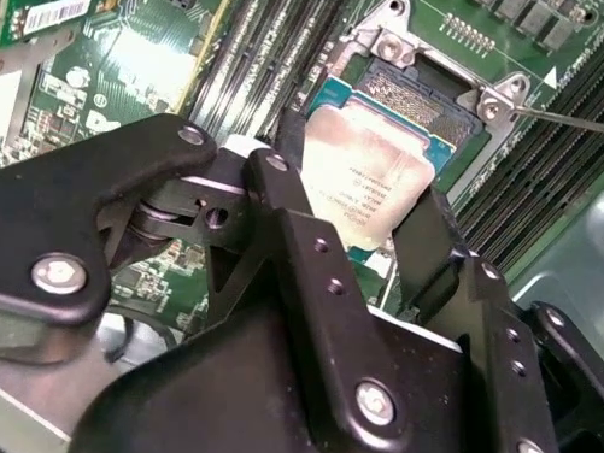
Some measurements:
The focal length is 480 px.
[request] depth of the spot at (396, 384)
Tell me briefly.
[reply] I'd say 66 millimetres.
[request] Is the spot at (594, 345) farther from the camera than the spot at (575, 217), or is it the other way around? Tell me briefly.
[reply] Farther: the spot at (575, 217)
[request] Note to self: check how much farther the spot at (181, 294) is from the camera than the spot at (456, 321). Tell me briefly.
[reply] 140 millimetres more distance.
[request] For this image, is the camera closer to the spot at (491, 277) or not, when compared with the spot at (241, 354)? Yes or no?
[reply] no
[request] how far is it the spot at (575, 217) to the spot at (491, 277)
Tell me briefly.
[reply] roughly 119 millimetres
